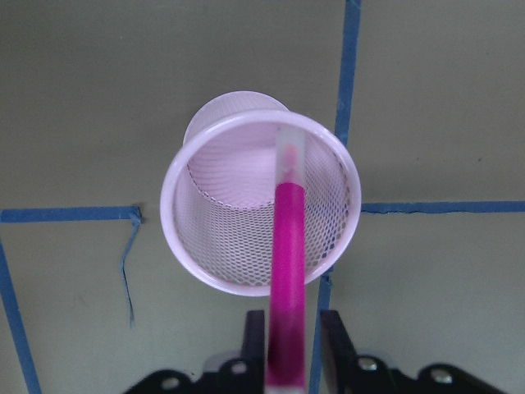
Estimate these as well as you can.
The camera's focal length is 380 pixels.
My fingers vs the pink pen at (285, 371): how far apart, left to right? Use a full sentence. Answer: Taken left-right from the claw, the pink pen at (285, 371) is located 0.004 m left.
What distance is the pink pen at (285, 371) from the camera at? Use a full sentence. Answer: Along the camera's viewing axis, the pink pen at (285, 371) is 0.143 m out.
